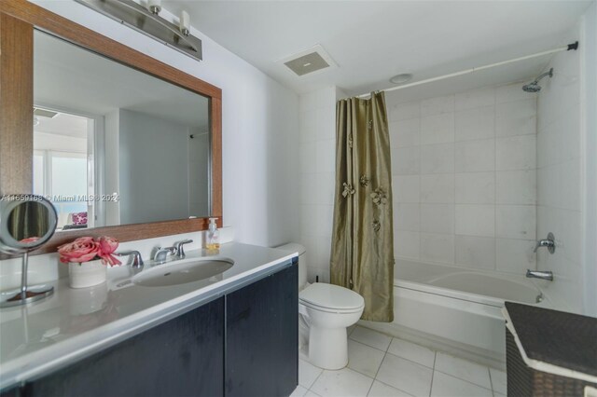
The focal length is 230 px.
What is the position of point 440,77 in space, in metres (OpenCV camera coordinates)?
(1.03, -0.87, 1.63)

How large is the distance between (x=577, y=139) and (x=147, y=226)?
2.39 m

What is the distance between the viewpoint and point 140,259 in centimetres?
104

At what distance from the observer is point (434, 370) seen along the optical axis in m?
1.52

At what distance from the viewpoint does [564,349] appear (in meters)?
0.82

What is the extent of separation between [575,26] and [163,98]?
239 centimetres

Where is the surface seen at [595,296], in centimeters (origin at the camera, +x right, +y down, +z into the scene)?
(150, 50, 114)

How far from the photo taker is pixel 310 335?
1649 mm

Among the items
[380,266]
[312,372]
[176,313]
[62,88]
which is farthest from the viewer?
[380,266]

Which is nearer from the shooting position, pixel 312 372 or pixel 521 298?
pixel 312 372

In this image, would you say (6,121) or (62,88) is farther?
(62,88)

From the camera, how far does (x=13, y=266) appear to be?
77 cm

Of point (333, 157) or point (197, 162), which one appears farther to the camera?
point (333, 157)

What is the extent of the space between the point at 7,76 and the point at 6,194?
0.40 meters

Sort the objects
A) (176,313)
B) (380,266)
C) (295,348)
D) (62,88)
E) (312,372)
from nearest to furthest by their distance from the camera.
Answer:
(176,313) < (62,88) < (295,348) < (312,372) < (380,266)

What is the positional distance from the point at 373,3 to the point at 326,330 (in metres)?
1.98

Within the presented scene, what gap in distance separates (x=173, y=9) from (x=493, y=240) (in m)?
2.98

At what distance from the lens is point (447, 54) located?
5.25ft

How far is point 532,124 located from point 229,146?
99.5 inches

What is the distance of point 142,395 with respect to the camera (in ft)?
2.09

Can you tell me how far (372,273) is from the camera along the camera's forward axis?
184cm

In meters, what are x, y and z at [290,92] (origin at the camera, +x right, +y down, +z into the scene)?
(-0.07, -1.00, 2.13)

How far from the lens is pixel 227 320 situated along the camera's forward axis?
87 cm
